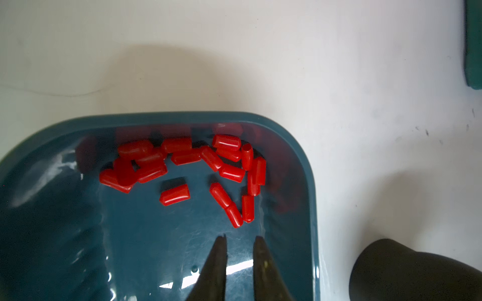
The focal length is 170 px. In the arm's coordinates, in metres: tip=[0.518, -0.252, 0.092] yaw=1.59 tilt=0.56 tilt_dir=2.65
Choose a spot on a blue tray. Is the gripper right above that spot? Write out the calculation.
Blue tray: at (93, 242)
Going straight down, the gripper lands at: (221, 210)
Error right in the picture ≈ -0.098 m
Error up in the picture ≈ -0.014 m
Picture right, in the arm's axes = (cos(yaw), sin(yaw)) = (cos(1.59), sin(1.59)) = (-0.019, 1.000)
Picture up, in the arm's axes = (-sin(yaw), cos(yaw)) = (-1.000, -0.019)
Move = error right * picture right + error up * picture up = -0.098 * (-0.019, 1.000) + (-0.014) * (-1.000, -0.019) = (0.016, -0.098) m
Target = tip + move = (0.518, -0.252) + (0.016, -0.098) = (0.534, -0.350) m
Length of the move = sqrt(0.016^2 + (-0.098)^2) = 0.099 m
Lined up (within 0.02 m)? 0.099 >= 0.02, so no
